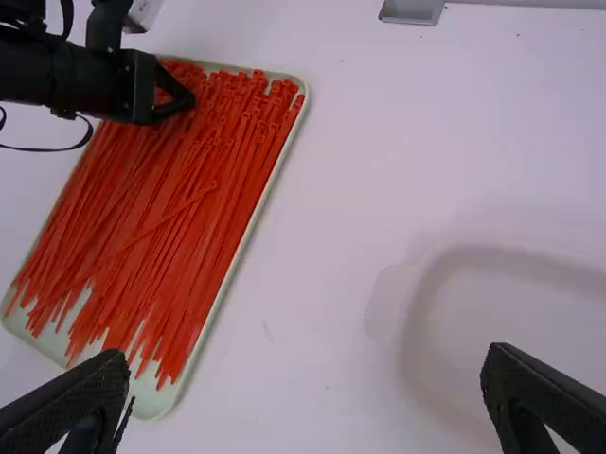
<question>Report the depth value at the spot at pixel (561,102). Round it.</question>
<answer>I'd estimate 32 cm.</answer>
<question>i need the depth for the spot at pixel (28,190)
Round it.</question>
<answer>48 cm.</answer>
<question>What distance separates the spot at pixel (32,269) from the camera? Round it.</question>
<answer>Maybe 43 cm.</answer>
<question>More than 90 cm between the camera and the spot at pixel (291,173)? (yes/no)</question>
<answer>No.</answer>
